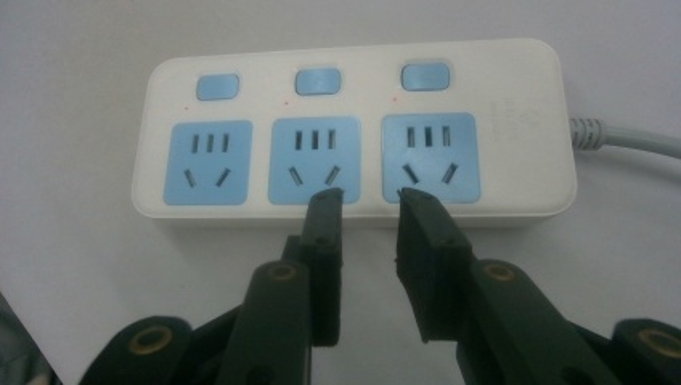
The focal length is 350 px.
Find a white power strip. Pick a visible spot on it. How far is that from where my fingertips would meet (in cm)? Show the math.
Where the fingertips would meet: pixel (367, 212), depth: about 11.2 cm
White power strip: pixel (434, 116), depth: about 13.0 cm
Ahead = object depth - fingertip depth = 13.0 - 11.2 = 1.8 cm
Right of the fingertips: about 2.6 cm
Down from the fingertips: about -3.5 cm
Total distance = sqrt(ahead^2 + right^2 + down^2) = sqrt(1.8^2 + 2.6^2 + (-3.5)^2) = 4.7 cm
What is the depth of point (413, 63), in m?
0.136
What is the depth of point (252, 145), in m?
0.135
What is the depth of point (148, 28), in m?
0.189
